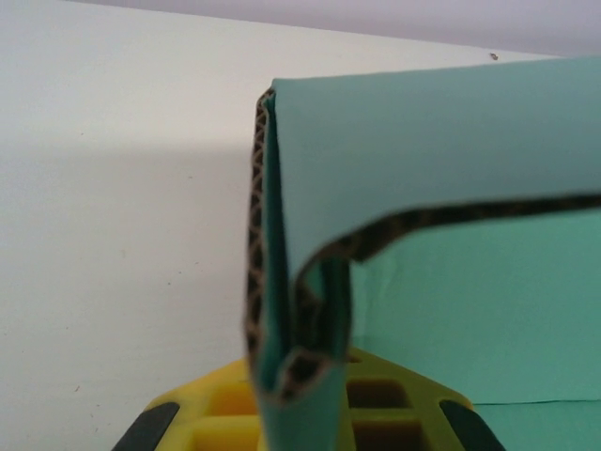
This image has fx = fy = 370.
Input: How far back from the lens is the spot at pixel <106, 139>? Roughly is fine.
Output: 0.26m
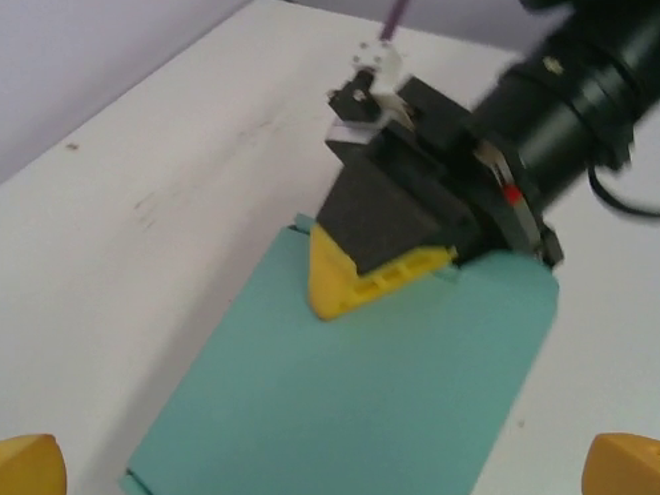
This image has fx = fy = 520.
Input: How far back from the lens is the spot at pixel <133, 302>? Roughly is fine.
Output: 0.38m
